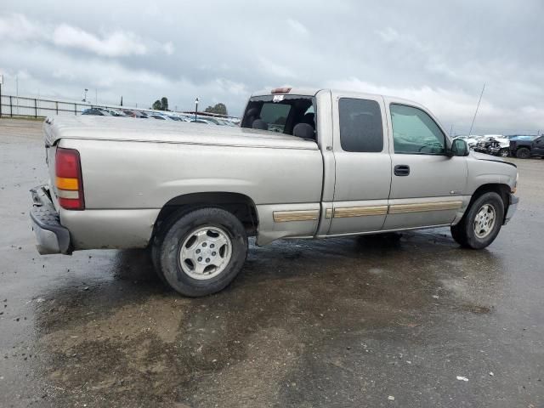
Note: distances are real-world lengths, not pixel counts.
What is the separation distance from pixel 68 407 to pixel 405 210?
370 cm

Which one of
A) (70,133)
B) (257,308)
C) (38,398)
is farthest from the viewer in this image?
(257,308)

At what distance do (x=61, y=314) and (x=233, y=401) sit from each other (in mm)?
1717

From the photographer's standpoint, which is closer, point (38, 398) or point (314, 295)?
point (38, 398)

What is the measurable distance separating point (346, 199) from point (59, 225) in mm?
2553

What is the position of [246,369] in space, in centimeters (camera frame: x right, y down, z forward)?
(-16, 107, 287)

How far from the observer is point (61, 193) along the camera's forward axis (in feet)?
10.5

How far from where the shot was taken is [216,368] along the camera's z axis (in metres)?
2.85

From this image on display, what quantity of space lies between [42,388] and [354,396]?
1826 mm

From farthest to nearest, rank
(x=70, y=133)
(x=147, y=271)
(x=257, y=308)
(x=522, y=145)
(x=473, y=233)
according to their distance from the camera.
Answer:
(x=522, y=145), (x=473, y=233), (x=147, y=271), (x=257, y=308), (x=70, y=133)

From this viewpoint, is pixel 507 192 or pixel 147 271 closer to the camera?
pixel 147 271

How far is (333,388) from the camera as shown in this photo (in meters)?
2.72

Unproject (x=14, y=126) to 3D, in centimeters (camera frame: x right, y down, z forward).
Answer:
(-1620, -490, 2789)

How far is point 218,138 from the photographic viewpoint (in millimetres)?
3660

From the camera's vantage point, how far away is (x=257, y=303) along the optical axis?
12.6ft

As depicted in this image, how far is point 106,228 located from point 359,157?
2.44m

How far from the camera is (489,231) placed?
593 cm

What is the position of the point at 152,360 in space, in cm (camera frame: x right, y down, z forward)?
(-78, 103, 290)

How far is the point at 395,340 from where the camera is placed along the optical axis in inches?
132

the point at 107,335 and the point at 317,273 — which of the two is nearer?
the point at 107,335

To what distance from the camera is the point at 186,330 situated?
332 centimetres

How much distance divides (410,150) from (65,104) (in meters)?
45.1

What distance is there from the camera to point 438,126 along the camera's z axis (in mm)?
5203
